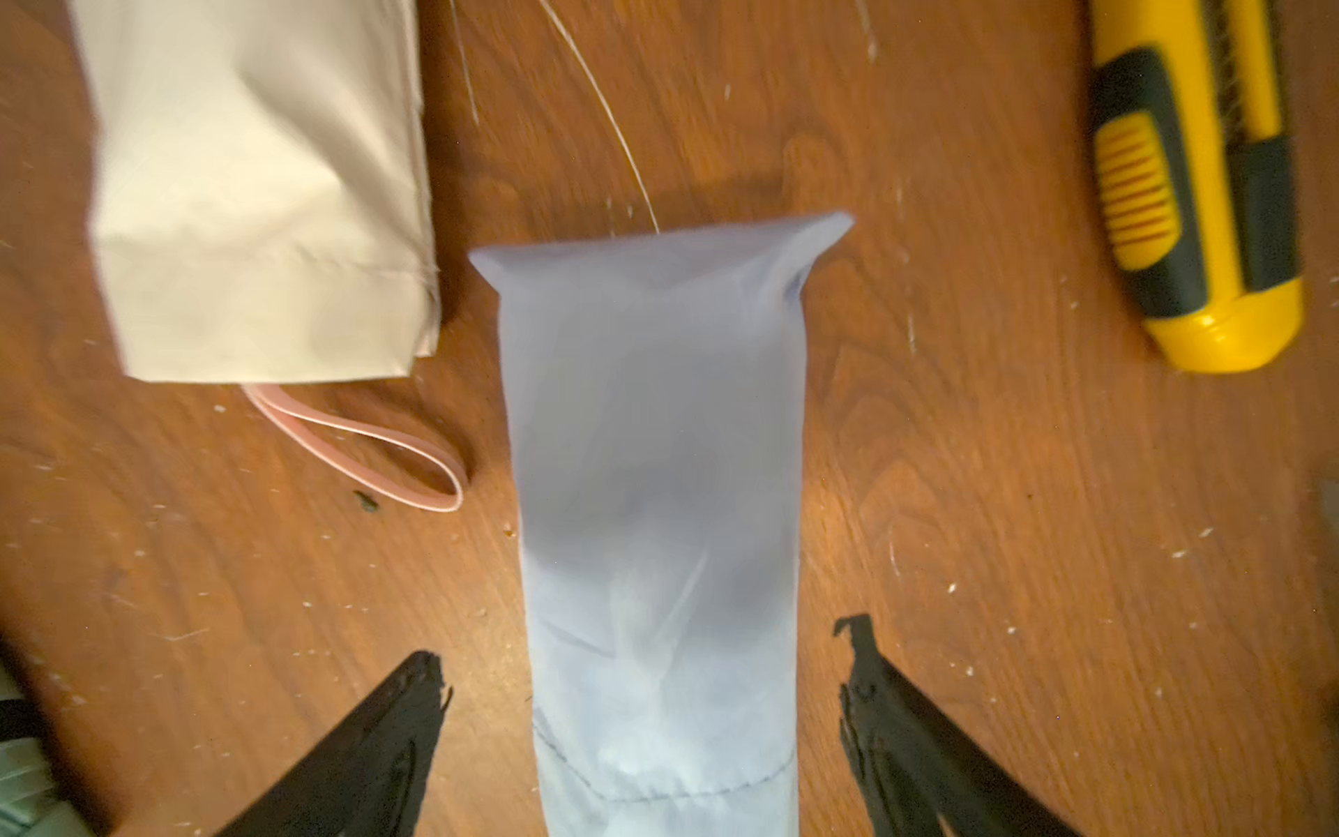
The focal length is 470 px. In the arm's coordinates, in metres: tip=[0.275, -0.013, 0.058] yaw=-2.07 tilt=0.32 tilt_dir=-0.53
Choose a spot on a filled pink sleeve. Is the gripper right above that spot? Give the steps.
Filled pink sleeve: at (253, 182)
Spot straight below the gripper: (653, 621)
Gap right in the picture ≈ -0.086 m
Gap up in the picture ≈ 0.095 m
Picture right, in the arm's axes = (cos(yaw), sin(yaw)) = (cos(-2.07), sin(-2.07)) = (-0.479, -0.878)
Picture up, in the arm's axes = (-sin(yaw), cos(yaw)) = (0.878, -0.479)
Move = gap right × picture right + gap up × picture up = -0.086 × (-0.479, -0.878) + 0.095 × (0.878, -0.479) = (0.125, 0.030) m
Target = tip + move = (0.275, -0.013) + (0.125, 0.030) = (0.400, 0.017) m
Distance to move = √(0.125² + 0.030²) = 0.129 m
Lined up (within 0.02 m)? 0.129 ≥ 0.02, so no
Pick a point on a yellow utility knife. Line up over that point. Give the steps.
Yellow utility knife: at (1194, 182)
Spot straight below the gripper: (653, 621)
Gap right in the picture ≈ 0.127 m
Gap up in the picture ≈ 0.098 m
Picture right, in the arm's axes = (cos(yaw), sin(yaw)) = (cos(-2.07), sin(-2.07)) = (-0.479, -0.878)
Picture up, in the arm's axes = (-sin(yaw), cos(yaw)) = (0.878, -0.479)
Move = gap right × picture right + gap up × picture up = 0.127 × (-0.479, -0.878) + 0.098 × (0.878, -0.479) = (0.025, -0.158) m
Target = tip + move = (0.275, -0.013) + (0.025, -0.158) = (0.300, -0.171) m
Distance to move = √(0.025² + (-0.158)²) = 0.160 m
Lined up already (within 0.02 m)? 0.160 ≥ 0.02, so no
